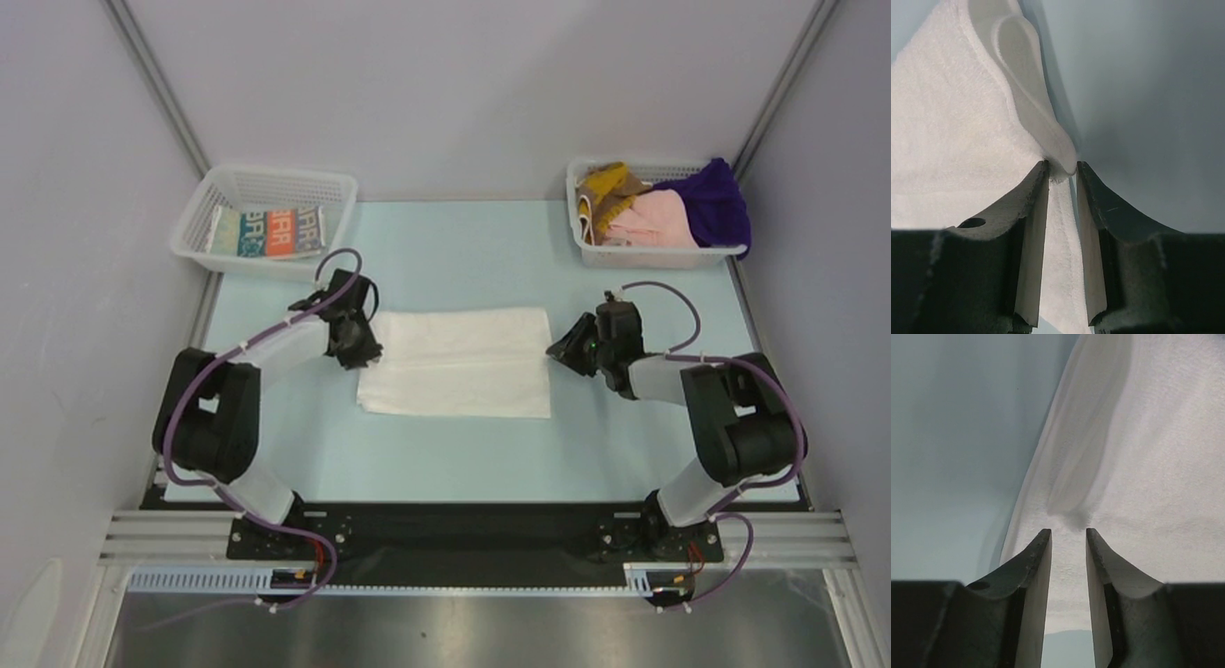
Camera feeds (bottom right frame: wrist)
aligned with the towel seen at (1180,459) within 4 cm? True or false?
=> false
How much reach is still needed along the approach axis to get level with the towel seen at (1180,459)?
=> It's 4.0 cm.
